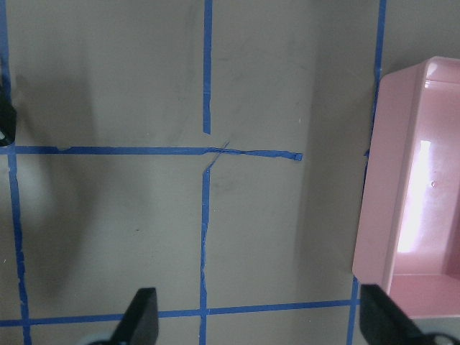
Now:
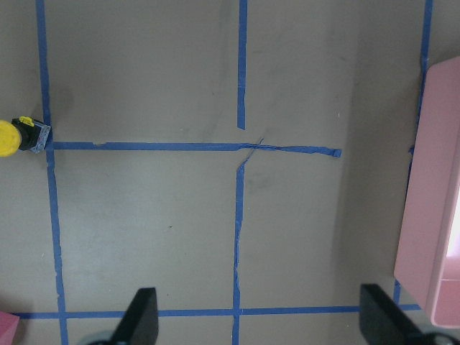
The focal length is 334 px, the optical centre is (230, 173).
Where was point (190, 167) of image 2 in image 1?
[156, 170]
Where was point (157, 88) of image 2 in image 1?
[123, 93]
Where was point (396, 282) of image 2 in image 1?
[354, 277]
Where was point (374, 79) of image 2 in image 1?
[332, 87]
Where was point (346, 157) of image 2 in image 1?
[307, 161]
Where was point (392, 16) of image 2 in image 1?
[348, 28]
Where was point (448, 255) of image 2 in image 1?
[398, 251]
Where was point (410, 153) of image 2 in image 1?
[366, 157]
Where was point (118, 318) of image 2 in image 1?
[85, 323]
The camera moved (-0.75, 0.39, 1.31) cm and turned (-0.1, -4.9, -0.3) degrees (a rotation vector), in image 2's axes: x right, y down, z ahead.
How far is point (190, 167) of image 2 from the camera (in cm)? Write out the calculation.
Match in image 1: (156, 170)
Lens distortion: small
Corrected for the turn = (156, 170) rotated by (0.1, 4.9, 0.3) degrees = (185, 169)
Shift in x = 185 - 190 = -5 px, too small to triangulate
Depth ~ 43.5 cm
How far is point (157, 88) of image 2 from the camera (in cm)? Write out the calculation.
Match in image 1: (123, 93)
Lens distortion: small
Corrected for the turn = (123, 93) rotated by (0.1, 4.9, 0.3) degrees = (154, 94)
Shift in y = 94 - 88 = 6 px, too small to triangulate
Depth ~ 41.5 cm
